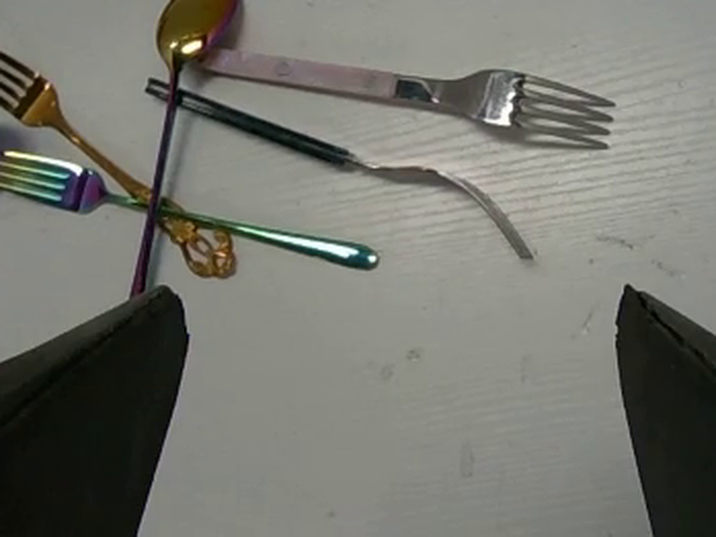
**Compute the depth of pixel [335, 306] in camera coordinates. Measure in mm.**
Depth: 377 mm.

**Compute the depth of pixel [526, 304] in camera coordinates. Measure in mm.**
Depth: 347 mm.

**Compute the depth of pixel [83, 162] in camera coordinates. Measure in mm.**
Depth: 430 mm.

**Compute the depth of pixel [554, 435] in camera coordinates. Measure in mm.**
Depth: 339 mm.

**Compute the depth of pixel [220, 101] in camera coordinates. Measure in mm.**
Depth: 406 mm.

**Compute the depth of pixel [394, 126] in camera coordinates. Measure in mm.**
Depth: 374 mm.

